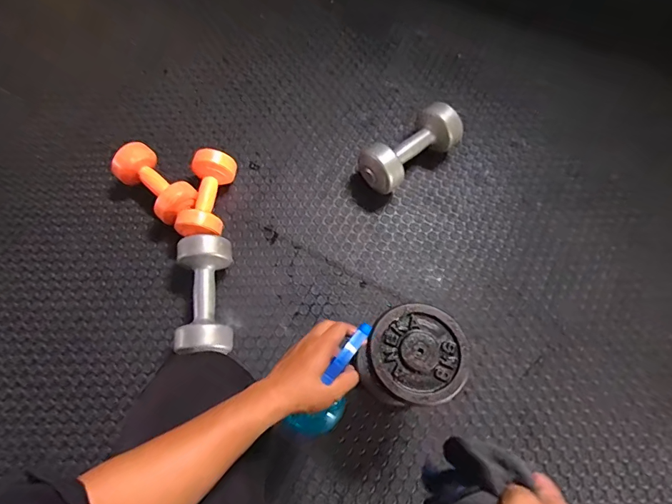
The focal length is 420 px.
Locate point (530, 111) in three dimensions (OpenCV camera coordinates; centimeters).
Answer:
(41.9, -30.5, 95.2)

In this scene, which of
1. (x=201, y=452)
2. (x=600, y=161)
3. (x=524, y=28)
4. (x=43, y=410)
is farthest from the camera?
(x=524, y=28)

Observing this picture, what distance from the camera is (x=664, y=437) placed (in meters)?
0.744

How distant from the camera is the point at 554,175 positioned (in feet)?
2.964

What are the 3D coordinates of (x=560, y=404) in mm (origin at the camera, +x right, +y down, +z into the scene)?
(379, 259, 751)

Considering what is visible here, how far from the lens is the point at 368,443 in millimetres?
697

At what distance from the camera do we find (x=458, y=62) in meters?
0.974

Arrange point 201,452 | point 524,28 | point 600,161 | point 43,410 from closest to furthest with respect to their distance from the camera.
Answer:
point 201,452 < point 43,410 < point 600,161 < point 524,28

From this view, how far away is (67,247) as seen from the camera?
75.9cm

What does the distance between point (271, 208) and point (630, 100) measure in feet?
2.714

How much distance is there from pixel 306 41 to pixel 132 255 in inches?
26.05

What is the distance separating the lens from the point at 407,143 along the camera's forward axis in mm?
833

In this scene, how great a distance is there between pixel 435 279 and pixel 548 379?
0.825 ft

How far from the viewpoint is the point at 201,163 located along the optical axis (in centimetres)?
77.6

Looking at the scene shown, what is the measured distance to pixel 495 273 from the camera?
2.705ft

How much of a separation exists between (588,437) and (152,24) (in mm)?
1513

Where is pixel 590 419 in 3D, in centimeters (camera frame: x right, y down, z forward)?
(42.5, 28.2, 74.7)

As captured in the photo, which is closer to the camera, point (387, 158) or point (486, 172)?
point (387, 158)

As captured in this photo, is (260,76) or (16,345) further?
(260,76)

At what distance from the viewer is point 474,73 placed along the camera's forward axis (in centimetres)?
97.1

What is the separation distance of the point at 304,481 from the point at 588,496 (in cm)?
45.0

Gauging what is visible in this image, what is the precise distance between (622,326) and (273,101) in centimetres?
81.1

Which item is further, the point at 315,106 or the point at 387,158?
the point at 315,106
